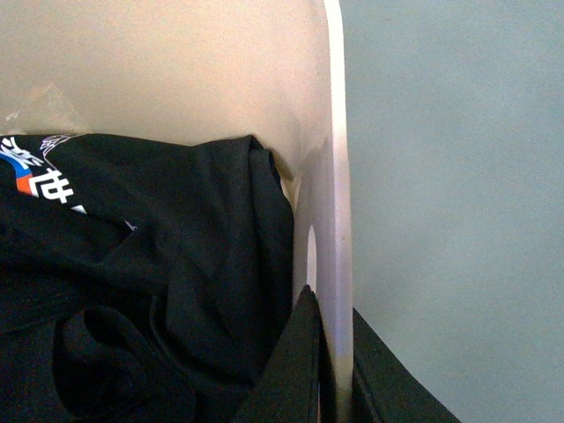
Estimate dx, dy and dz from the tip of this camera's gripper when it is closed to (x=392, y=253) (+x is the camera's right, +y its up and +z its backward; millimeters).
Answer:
(99, -14, -241)

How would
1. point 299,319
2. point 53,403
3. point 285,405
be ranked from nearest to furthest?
point 285,405 < point 299,319 < point 53,403

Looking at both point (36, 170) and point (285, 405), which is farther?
point (36, 170)

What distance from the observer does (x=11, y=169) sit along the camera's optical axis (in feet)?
0.827

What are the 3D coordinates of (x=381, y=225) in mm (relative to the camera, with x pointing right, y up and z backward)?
(98, -9, -347)

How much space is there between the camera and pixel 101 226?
24.7 centimetres

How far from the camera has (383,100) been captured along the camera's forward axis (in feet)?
1.238

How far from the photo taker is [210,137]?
23.6 centimetres

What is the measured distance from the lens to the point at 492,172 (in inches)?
14.16

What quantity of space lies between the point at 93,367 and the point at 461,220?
33.4 cm

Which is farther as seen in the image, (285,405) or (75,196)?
(75,196)

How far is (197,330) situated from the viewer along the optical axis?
0.676 feet

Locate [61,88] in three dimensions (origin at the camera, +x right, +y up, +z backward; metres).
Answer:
(-0.138, 0.079, -0.217)

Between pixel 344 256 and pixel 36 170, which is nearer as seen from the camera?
pixel 344 256

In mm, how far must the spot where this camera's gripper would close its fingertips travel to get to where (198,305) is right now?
127

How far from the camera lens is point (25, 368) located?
0.664 ft

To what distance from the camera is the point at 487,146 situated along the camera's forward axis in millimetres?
366

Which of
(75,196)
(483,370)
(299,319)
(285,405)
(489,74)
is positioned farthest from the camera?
(489,74)

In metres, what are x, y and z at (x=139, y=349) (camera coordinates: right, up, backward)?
(-0.088, -0.082, -0.215)

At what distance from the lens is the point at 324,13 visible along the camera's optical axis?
0.303 feet

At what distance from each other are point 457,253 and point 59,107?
1.166 feet

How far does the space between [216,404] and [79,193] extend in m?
0.171

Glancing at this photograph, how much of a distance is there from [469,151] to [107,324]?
36.5cm

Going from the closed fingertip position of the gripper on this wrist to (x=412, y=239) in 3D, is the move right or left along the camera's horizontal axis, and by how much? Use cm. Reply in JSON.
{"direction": "right", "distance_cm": 12.0}

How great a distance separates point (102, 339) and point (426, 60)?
408 mm

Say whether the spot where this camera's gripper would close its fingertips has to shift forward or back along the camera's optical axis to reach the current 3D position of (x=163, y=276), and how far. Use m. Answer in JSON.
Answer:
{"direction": "forward", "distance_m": 0.126}
